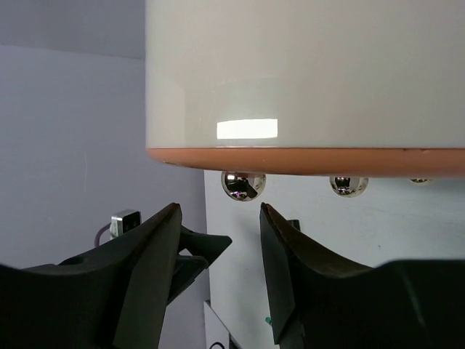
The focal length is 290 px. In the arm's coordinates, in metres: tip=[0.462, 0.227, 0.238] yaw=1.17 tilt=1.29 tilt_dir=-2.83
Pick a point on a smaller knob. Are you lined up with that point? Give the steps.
Smaller knob: pixel (243, 187)
Going straight down, the gripper lands at: (462, 192)
Error right in the picture ~ 0.012 m, after correcting for the viewing angle (in raw pixels, the point is left of the landing spot)
Error up in the picture ~ 0.013 m
Picture right, in the arm's axes = (cos(yaw), sin(yaw)) = (cos(1.17), sin(1.17)) = (0.390, 0.921)
Picture up, in the arm's axes = (-sin(yaw), cos(yaw)) = (-0.921, 0.390)
Move = error right * picture right + error up * picture up = 0.012 * (0.390, 0.921) + 0.013 * (-0.921, 0.390) = (-0.007, 0.016) m
Goal = tip + move = (0.462, 0.227) + (-0.007, 0.016) = (0.455, 0.243) m
Length of the move = sqrt((-0.007)**2 + 0.016**2) = 0.017 m
Lined up (within 0.02 m)? 0.017 < 0.02, so yes
